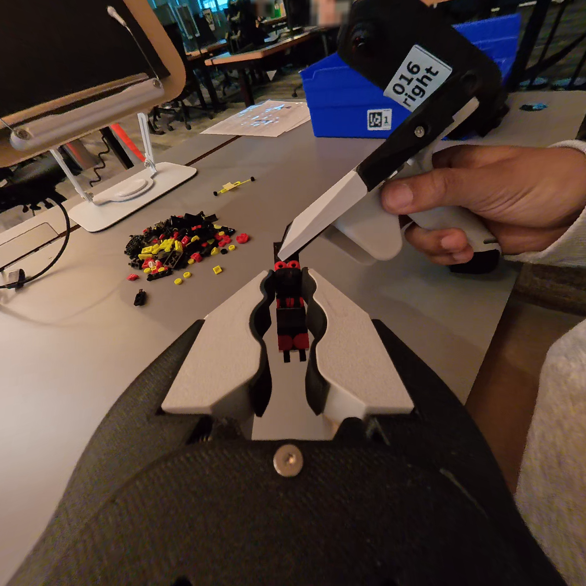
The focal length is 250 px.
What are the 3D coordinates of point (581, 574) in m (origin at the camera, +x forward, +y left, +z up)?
(0.091, -0.107, -0.105)

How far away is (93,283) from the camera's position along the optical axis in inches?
12.30

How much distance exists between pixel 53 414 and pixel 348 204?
282 millimetres

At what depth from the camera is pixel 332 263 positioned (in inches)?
10.03

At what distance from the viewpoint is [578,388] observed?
128 mm

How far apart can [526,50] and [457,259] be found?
2166 mm

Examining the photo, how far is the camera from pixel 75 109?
0.316 meters

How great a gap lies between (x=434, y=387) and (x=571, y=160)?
0.522 ft

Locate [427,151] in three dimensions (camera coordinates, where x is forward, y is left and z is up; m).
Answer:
(0.154, -0.084, 0.089)

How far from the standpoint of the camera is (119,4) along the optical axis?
1.133 ft

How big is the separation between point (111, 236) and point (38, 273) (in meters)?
0.102

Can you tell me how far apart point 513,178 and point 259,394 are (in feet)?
0.571

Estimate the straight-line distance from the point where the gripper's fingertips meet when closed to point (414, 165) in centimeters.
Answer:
10.0

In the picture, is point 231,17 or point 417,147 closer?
point 417,147

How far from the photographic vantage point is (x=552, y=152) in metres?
0.135

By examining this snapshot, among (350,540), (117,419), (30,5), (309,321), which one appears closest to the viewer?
(350,540)

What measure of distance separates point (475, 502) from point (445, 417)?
17 mm

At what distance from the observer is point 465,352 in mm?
174

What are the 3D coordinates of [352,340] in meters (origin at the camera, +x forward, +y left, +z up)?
(0.084, -0.020, -0.016)

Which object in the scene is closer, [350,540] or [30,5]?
[350,540]

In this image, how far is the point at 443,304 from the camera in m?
0.201

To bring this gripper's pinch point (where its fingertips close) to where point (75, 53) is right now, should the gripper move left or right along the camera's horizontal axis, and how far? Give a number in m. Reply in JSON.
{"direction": "left", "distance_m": 0.283}

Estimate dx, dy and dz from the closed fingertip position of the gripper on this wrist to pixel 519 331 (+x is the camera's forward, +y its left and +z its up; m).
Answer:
(0.025, -0.164, -0.042)

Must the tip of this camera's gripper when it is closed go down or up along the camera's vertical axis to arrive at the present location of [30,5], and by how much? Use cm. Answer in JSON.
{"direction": "up", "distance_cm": 32.9}

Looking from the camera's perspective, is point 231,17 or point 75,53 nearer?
point 75,53

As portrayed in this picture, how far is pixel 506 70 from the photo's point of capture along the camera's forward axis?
370 mm

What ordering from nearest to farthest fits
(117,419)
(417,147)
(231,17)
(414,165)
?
1. (117,419)
2. (417,147)
3. (414,165)
4. (231,17)
